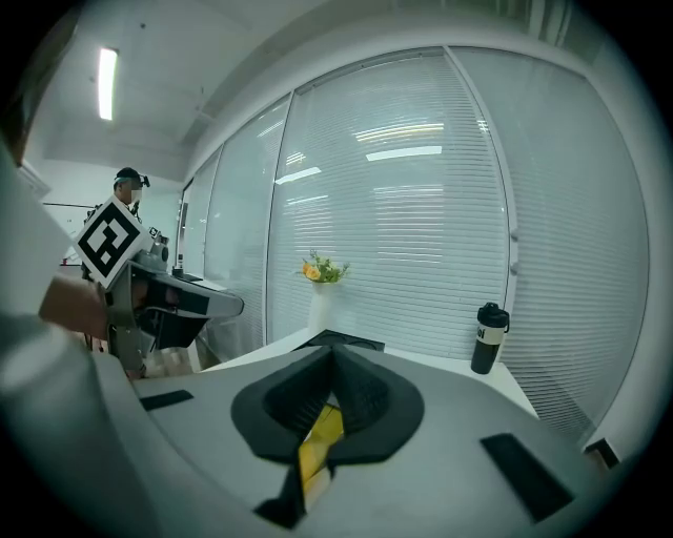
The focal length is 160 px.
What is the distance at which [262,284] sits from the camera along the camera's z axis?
0.855m

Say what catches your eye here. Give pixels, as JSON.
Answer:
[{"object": "yellow sheet", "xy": [318, 441]}]

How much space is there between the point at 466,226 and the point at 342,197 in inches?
19.46

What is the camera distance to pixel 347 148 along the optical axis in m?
0.644

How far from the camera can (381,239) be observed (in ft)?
1.909

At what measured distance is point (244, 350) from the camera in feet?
3.280

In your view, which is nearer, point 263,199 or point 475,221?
point 475,221

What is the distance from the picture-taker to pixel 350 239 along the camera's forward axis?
639 millimetres

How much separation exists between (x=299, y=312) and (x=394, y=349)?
1.536 ft

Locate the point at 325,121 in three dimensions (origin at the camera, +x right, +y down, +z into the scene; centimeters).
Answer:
(-6.5, -80.7, 70.4)

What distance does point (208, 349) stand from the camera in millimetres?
1361

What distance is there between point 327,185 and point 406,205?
369 millimetres

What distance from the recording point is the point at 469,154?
41.6cm

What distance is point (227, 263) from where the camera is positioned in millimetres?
1076

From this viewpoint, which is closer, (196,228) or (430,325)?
(430,325)

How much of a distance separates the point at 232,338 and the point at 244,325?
27.0 cm

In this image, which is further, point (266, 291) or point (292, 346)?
point (266, 291)

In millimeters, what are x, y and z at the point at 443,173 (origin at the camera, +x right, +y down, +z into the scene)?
(388, -337, 470)
